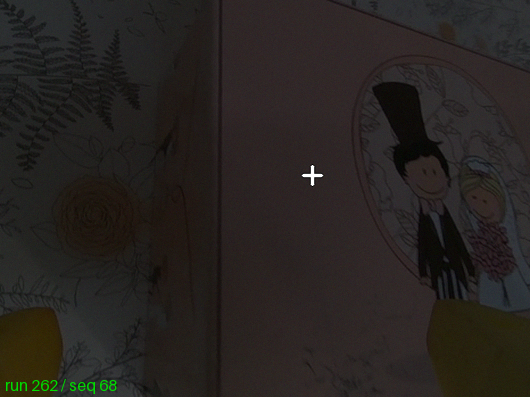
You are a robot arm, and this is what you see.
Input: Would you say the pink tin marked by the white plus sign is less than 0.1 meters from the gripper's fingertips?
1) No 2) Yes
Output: 2) Yes
